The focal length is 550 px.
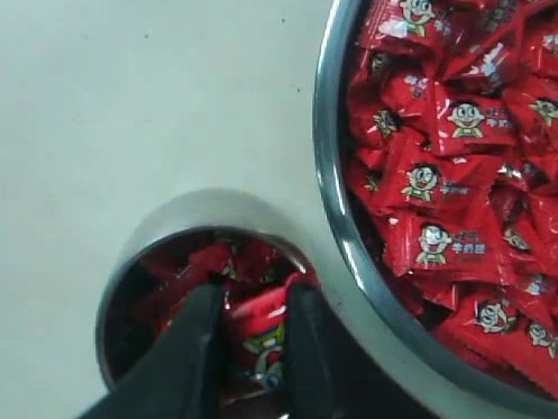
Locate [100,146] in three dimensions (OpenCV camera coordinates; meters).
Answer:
(-0.075, -0.026, 0.228)

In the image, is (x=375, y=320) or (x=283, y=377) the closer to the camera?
(x=283, y=377)

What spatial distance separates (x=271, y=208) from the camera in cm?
23.7

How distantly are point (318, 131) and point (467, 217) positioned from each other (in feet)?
0.222

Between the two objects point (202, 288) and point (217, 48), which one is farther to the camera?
point (217, 48)

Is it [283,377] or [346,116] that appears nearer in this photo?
[283,377]

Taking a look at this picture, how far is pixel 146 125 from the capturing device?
22.8cm

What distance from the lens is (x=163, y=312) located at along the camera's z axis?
0.175 m

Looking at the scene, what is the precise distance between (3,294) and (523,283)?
0.214m

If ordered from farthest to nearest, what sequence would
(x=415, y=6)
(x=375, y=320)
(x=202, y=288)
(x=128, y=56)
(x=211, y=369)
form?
(x=375, y=320), (x=128, y=56), (x=415, y=6), (x=202, y=288), (x=211, y=369)

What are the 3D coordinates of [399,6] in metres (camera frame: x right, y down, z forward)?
(0.043, -0.073, 0.197)

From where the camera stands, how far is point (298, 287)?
11.7 cm

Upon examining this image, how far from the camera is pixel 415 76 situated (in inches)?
8.35

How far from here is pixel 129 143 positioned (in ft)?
0.751

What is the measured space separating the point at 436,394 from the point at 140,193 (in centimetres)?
15.7

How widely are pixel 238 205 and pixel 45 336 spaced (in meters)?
0.100

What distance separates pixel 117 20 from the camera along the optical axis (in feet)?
0.725

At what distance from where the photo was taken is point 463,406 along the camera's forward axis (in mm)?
257

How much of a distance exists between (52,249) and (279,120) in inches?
4.34

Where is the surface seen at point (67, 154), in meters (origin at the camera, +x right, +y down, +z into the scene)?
(-0.088, -0.023, 0.228)

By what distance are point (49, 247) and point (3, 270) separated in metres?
0.021

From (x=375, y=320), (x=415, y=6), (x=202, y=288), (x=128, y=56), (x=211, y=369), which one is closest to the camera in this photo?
(x=211, y=369)

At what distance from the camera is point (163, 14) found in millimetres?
222
